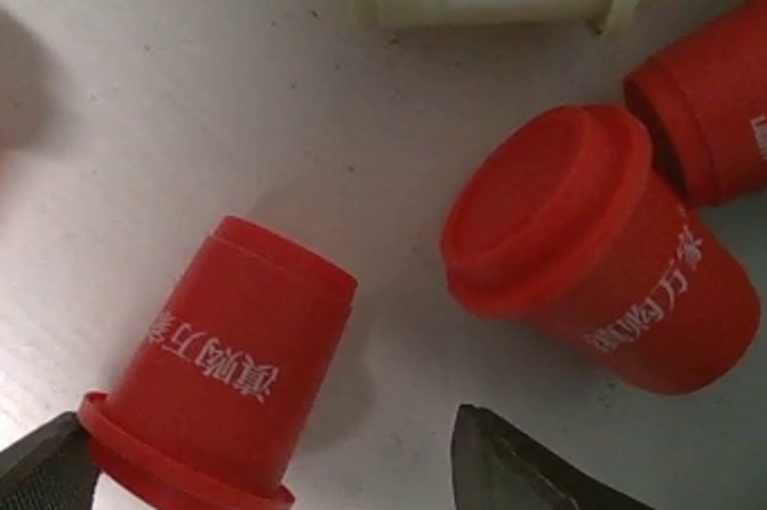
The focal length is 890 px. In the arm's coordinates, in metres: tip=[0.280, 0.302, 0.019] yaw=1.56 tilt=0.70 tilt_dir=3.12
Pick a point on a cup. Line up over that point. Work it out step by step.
Cup: pixel (196, 430)
Going straight down, the gripper lands at: (242, 435)
Offset right in the picture ≈ -0.006 m
Offset up in the picture ≈ 0.007 m
Picture right, in the arm's axes = (cos(yaw), sin(yaw)) = (cos(1.56), sin(1.56)) = (0.011, 1.000)
Picture up, in the arm's axes = (-sin(yaw), cos(yaw)) = (-1.000, 0.011)
Move = offset right × picture right + offset up × picture up = -0.006 × (0.011, 1.000) + 0.007 × (-1.000, 0.011) = (-0.007, -0.006) m
Target = tip + move = (0.280, 0.302) + (-0.007, -0.006) = (0.273, 0.296) m
Length of the move = √((-0.007)² + (-0.006)²) = 0.009 m
Lined up already (within 0.02 m)? 0.009 < 0.02, so yes
